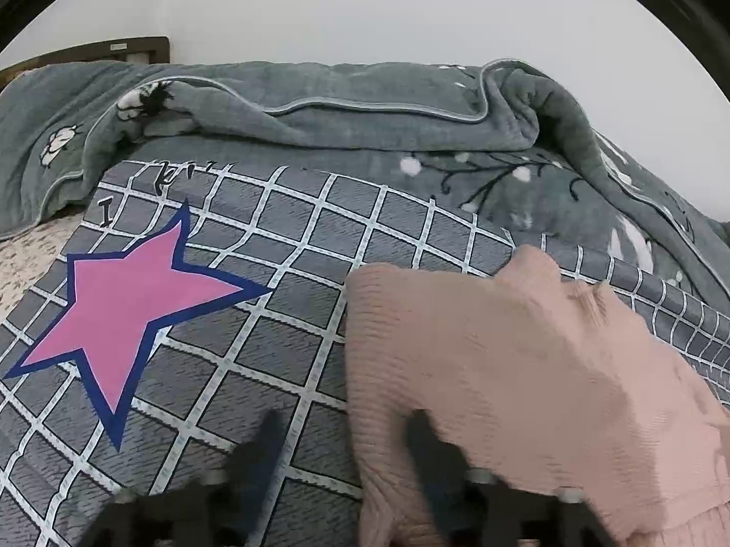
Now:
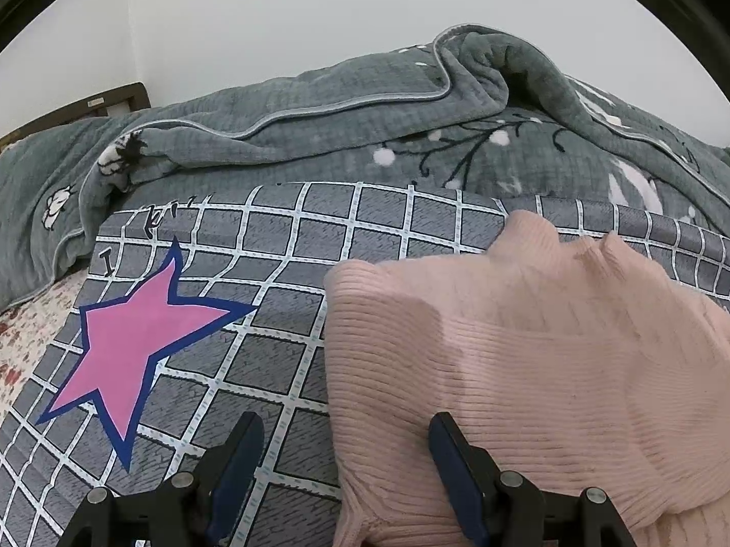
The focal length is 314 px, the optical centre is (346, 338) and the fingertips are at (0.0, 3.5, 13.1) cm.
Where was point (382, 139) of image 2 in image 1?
[412, 148]
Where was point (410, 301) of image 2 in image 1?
[428, 313]
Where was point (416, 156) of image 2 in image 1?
[440, 172]
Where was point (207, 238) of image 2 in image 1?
[221, 207]
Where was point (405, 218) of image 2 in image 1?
[423, 230]
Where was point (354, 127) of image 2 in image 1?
[387, 130]
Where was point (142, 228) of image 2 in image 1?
[152, 183]
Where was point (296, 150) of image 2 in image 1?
[325, 139]
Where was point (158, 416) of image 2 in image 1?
[157, 392]
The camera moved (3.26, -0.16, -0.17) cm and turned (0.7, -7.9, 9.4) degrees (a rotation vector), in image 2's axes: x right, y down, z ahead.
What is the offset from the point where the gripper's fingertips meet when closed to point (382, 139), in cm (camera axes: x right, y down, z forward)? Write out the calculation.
In image 1: (412, 148)
Lens distortion: large, but it has little effect on this depth
With the camera's turn undone = (412, 148) rotated by (-0.7, 7.9, -9.4) degrees = (425, 135)
Disparity in x = 425 - 382 = 43 px
Pixels from centre = 425 - 346 = 79 px
Depth = (focal length · move right - pixels from centre · move ahead) / disparity = (314 · 3.26 - 79 · (-0.17)) / 43 = (1023.64 - (-13.43)) / 43 = 1037.07 / 43 = 24.1 cm
Right of the camera ≈ 3.2 cm
Down from the camera ≈ -18.0 cm
From the fingertips = (right, down, depth) - fingertips = (3.2, -18.0, 24.1) - (0.0, 3.5, 13.1) = (3.2, -21.5, 11.0) cm
Between the fingers? no
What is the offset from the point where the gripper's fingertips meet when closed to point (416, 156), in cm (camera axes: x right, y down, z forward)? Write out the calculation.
In image 1: (440, 172)
Lens distortion: large, but it has little effect on this depth
With the camera's turn undone = (440, 172) rotated by (-0.7, 7.9, -9.4) degrees = (458, 152)
Disparity in x = 458 - 416 = 42 px
Pixels from centre = 458 - 346 = 112 px
Depth = (focal length · move right - pixels from centre · move ahead) / disparity = (314 · 3.26 - 112 · (-0.17)) / 42 = (1023.64 - (-19.04)) / 42 = 1042.68 / 42 = 24.8 cm
Right of the camera ≈ 6.4 cm
Down from the camera ≈ -16.7 cm
From the fingertips = (right, down, depth) - fingertips = (6.4, -16.7, 24.8) - (0.0, 3.5, 13.1) = (6.4, -20.2, 11.7) cm
Between the fingers? no
